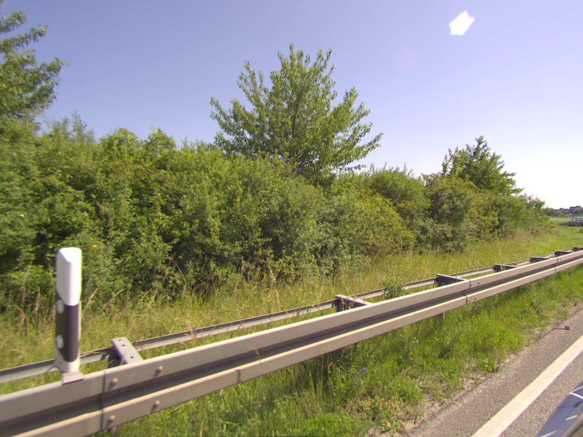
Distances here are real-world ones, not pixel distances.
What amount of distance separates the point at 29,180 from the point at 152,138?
2939mm

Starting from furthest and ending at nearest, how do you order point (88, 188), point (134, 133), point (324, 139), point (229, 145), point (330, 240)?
point (324, 139)
point (229, 145)
point (330, 240)
point (134, 133)
point (88, 188)

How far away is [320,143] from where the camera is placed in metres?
10.7

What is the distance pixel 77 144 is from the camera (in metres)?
6.76

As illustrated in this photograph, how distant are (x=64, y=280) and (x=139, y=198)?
2.04 meters

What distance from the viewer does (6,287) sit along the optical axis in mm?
4753

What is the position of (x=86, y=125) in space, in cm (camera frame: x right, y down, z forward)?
(-421, -184, 742)

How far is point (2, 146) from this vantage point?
16.6 ft

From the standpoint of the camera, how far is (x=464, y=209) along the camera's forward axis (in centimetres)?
1442

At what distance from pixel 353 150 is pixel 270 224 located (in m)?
5.75

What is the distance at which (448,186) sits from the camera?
45.5 feet

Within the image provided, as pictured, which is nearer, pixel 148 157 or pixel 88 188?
pixel 88 188

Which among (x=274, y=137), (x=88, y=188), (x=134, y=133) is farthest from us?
(x=274, y=137)

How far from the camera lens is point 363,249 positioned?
386 inches

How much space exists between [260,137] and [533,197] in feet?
69.9

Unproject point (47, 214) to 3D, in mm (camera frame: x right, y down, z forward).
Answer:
(-3315, -54, 4901)

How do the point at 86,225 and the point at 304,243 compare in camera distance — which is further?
the point at 304,243

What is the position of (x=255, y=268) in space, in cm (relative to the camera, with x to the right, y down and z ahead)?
(-70, 95, 713)

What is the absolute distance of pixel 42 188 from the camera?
525 cm

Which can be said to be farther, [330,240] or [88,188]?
[330,240]

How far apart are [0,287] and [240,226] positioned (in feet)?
12.1

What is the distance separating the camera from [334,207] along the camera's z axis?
9.42m

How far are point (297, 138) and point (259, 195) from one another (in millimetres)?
4284
